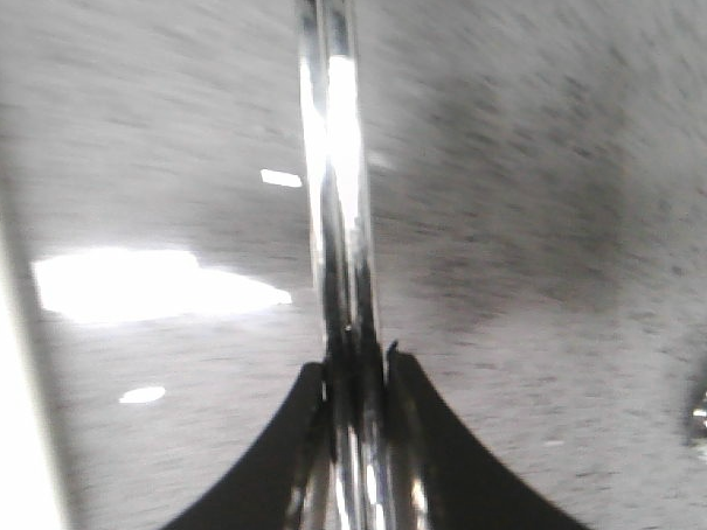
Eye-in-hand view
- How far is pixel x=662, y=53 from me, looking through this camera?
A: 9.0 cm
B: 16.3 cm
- B
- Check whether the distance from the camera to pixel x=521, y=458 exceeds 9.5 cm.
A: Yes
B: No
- A
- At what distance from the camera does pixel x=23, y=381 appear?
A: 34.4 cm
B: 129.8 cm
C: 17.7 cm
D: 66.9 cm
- C
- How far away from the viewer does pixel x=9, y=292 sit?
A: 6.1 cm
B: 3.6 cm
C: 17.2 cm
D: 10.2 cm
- C
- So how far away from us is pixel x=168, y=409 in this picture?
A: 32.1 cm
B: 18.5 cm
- B
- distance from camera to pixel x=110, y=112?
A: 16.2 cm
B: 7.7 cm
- A
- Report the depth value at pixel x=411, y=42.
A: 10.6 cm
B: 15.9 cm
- B
